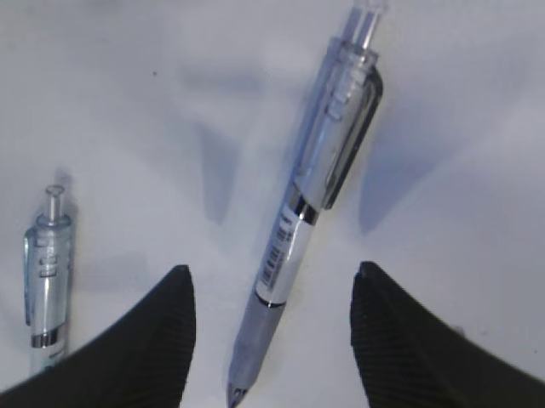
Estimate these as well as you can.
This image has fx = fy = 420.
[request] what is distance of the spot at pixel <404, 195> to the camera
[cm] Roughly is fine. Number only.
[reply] 13
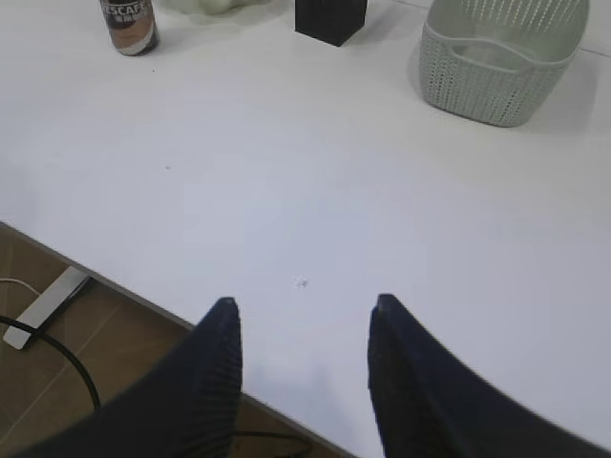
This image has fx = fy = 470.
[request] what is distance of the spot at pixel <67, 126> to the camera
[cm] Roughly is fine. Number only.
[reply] 51
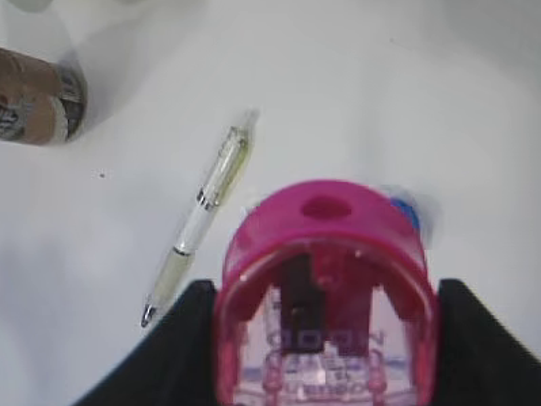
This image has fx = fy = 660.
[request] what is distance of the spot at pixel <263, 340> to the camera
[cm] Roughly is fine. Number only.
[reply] 11
